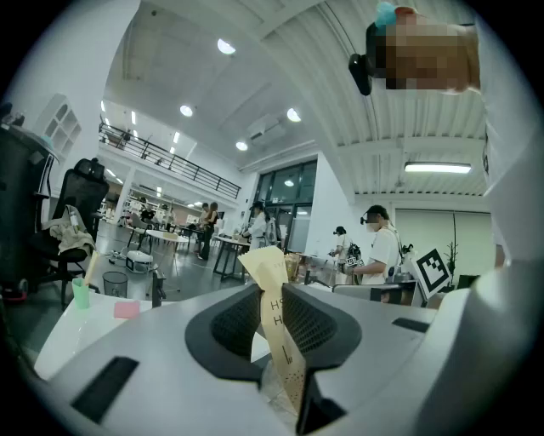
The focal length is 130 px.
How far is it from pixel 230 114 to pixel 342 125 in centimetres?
528.6

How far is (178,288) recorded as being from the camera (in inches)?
56.03

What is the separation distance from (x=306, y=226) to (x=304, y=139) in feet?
12.842

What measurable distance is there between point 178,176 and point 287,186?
5387 millimetres

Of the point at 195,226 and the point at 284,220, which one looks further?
the point at 284,220

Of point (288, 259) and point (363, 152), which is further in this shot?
point (288, 259)

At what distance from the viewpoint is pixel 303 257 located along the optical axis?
3719 mm

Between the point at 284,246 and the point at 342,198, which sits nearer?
the point at 342,198

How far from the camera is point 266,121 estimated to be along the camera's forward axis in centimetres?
481.3

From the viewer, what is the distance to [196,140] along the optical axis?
5.733 meters

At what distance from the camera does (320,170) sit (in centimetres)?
468.2

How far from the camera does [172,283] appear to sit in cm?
148.0

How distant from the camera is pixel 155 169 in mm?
4543

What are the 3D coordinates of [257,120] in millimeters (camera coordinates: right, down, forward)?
(-623, -4313, 4863)

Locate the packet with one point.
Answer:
[265, 265]

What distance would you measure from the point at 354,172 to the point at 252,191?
5554mm

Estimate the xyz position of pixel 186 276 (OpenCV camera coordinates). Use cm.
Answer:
(-149.2, 102.8, 191.3)

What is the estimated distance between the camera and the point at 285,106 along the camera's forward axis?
402.2 cm
